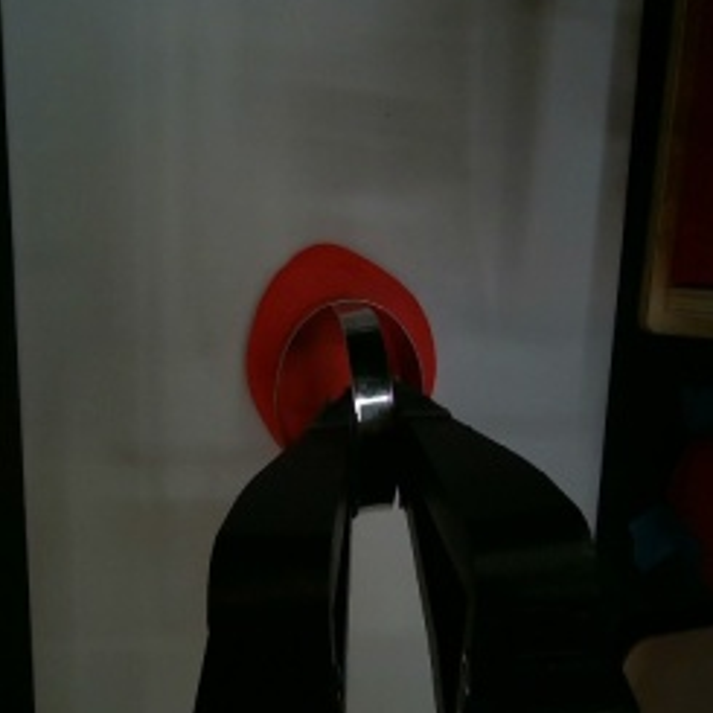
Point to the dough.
column 307, row 333

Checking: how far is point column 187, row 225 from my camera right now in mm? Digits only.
215

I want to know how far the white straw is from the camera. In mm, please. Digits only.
No white straw in view.

